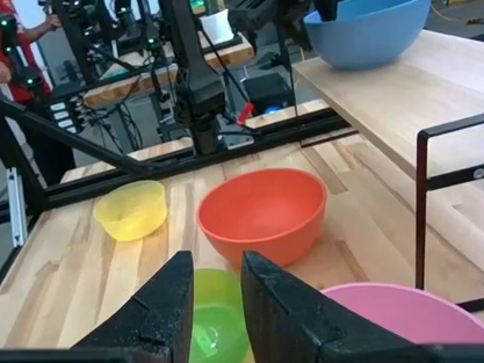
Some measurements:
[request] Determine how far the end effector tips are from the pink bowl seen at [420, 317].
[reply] Approximately 9.2 inches.
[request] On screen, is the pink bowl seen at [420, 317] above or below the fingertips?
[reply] Below.
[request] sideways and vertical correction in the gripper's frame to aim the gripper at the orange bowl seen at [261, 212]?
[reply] Right by 3.4 inches / down by 5.0 inches.
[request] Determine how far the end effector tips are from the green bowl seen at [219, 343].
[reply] Approximately 11.4 inches.
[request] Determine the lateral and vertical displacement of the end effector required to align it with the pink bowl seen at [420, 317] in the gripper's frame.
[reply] Right by 6.2 inches / down by 4.5 inches.
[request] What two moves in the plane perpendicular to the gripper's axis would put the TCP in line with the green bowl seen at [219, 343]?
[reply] Right by 0.8 inches / down by 7.9 inches.
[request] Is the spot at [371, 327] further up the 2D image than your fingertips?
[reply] No.
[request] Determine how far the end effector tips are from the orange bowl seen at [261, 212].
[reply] Approximately 15.8 inches.
